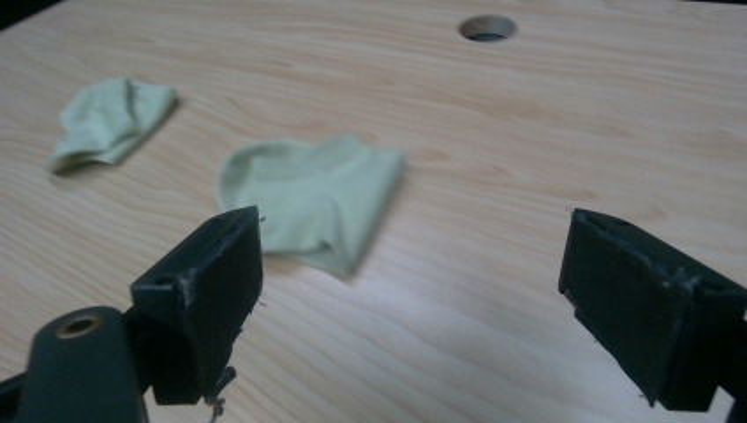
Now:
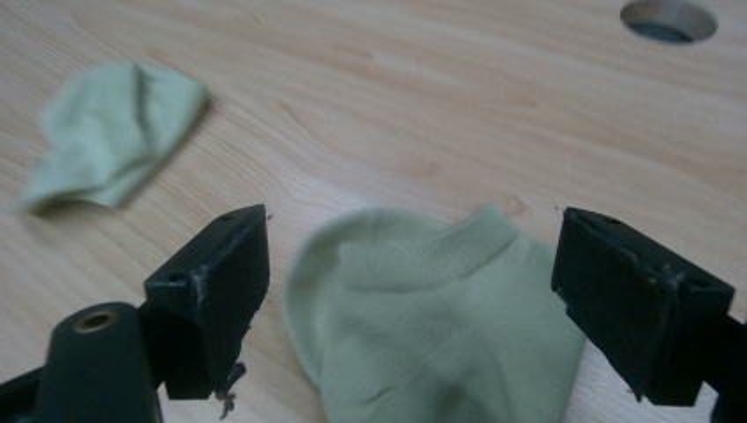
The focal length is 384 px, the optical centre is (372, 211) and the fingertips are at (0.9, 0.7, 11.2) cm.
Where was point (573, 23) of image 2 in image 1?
[426, 35]
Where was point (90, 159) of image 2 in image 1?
[95, 136]
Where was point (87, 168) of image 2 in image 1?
[93, 140]
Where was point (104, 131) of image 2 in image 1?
[105, 119]
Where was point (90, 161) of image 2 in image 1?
[95, 137]
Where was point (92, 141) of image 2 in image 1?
[96, 126]
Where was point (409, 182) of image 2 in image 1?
[305, 132]
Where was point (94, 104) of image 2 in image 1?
[98, 104]
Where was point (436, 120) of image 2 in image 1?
[327, 97]
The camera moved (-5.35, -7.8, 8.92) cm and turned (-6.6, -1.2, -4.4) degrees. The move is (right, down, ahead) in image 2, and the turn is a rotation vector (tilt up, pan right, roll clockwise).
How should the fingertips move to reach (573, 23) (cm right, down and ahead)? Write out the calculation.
Same point in image 1: (426, 35)
Lens distortion: small
Corrected for the turn = (426, 35) rotated by (6.6, 1.2, 4.4) degrees = (454, -17)
Shift in x = 454 − 573 = -119 px
Pixels from centre = 454 − 372 = 82 px
Depth = (focal length × move right − pixels from centre × move ahead) / shift = (384 × (-5.35) − 82 × 8.92) / (-119) = (-2054.4 − 731.44) / (-119) = -2785.84 / (-119) = 23.4 cm
Right of the camera = (x − centre x) × depth / focal length = (573 − 372) × 23.4 / 384 = 12.2 cm
Down from the camera = (y − centre y) × depth / focal length = (23 − 211) × 23.4 / 384 = -11.5 cm
From the fingertips = (right, down, depth) − fingertips = (12.2, -11.5, 23.4) − (0.9, 0.7, 11.2) = (11.3, -12.2, 12.2) cm
Between the fingers? no
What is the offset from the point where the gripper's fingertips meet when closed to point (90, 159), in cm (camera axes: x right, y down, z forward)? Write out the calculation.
Same point in image 1: (95, 136)
Lens distortion: small
Corrected for the turn = (95, 136) rotated by (6.6, 1.2, 4.4) degrees = (107, 69)
Shift in y = 69 − 159 = -90 px
Pixels from centre = 69 − 211 = -142 px
Depth = (focal length × move down − pixels from centre × move ahead) / shift = (384 × (-7.8) − (-142) × 8.92) / (-90) = (-2995.2 − (-1266.64)) / (-90) = -1728.56 / (-90) = 19.2 cm
Right of the camera ≈ -14.3 cm
Down from the camera ≈ -2.6 cm
From the fingertips = (right, down, depth) − fingertips = (-14.3, -2.6, 19.2) − (0.9, 0.7, 11.2) = (-15.2, -3.3, 8.0) cm
Between the fingers? no
